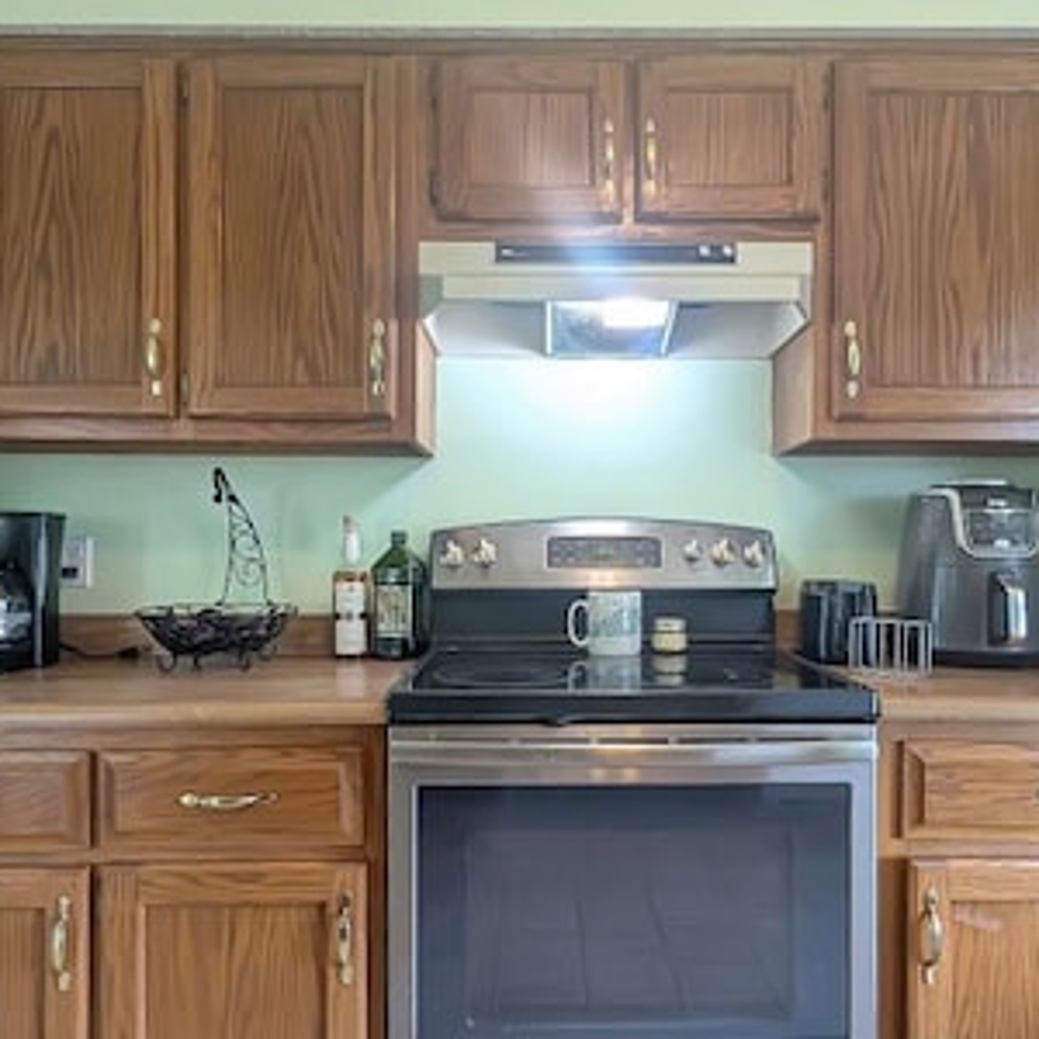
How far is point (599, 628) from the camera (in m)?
2.46
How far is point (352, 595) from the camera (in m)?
2.50
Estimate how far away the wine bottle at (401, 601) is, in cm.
250.6
